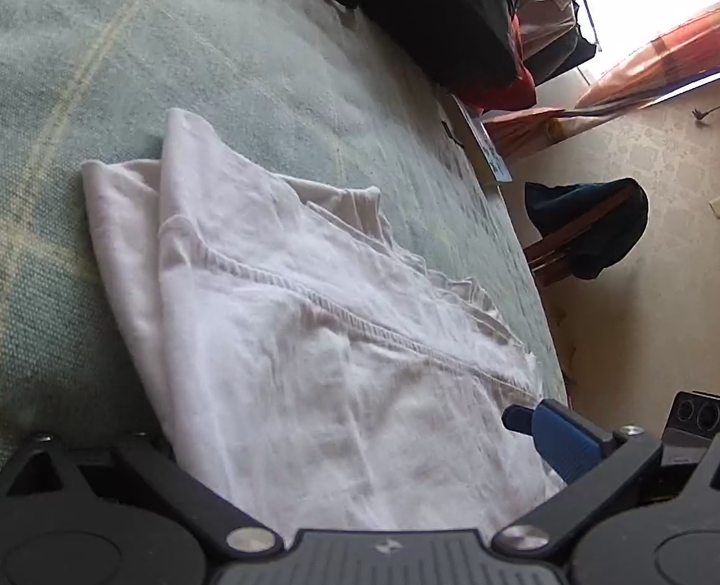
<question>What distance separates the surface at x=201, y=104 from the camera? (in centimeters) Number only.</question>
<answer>18.5</answer>
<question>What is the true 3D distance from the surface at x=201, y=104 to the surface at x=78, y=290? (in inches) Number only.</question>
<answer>4.4</answer>
